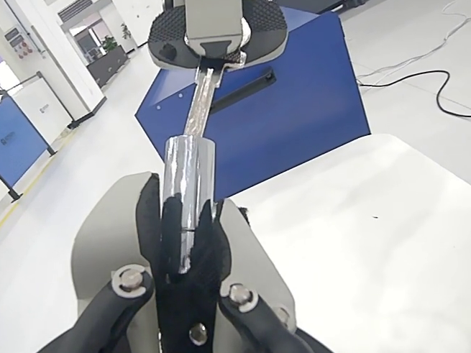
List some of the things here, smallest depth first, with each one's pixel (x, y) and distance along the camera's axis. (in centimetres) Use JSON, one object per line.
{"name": "blue box", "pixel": [267, 120], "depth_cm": 65.4}
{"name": "white partition panel", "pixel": [38, 101], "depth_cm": 556.5}

